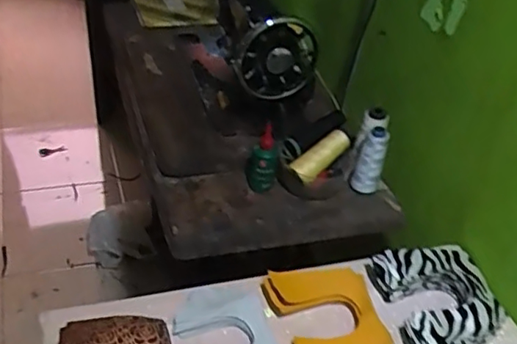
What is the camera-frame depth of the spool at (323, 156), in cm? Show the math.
Opposite edges: (297, 175), (348, 136)
Real size across the line of sight ≈ 10.4 cm
Apparent size = √((348 - 297)² + (175 - 136)²) = 64 px
Focal length ≈ 590 px
Depth = focal length · real size / apparent size = 590 · 10.4 / 64 = 95.9 cm
